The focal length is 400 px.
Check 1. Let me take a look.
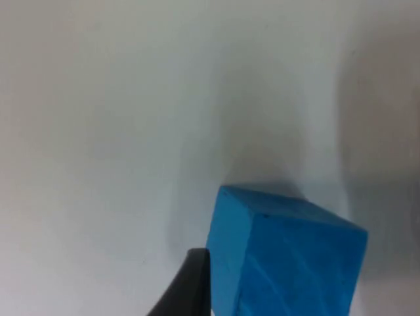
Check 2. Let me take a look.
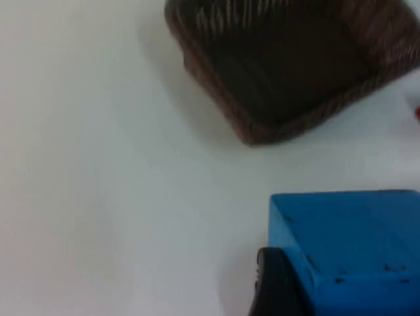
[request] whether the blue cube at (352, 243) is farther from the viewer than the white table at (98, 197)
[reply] Nope
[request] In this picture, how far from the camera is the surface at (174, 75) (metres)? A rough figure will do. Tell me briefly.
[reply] Depth: 0.47 metres.
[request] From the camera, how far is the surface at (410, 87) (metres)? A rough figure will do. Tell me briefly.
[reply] Depth: 0.55 metres.
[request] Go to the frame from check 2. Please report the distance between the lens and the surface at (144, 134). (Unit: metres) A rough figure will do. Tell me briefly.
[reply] Roughly 0.43 metres.
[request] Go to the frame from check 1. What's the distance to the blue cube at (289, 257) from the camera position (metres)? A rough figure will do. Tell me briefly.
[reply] I'd estimate 0.15 metres.
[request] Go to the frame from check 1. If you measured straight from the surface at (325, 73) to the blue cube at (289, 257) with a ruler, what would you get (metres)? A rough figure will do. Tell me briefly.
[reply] Roughly 0.09 metres.
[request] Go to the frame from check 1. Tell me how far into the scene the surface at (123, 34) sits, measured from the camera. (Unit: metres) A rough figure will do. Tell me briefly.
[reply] It's roughly 0.17 metres from the lens.
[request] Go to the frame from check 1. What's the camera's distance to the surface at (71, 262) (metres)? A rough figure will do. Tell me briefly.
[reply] Around 0.18 metres.
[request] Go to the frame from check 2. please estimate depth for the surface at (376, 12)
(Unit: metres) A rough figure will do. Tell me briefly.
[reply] It's about 0.52 metres away.
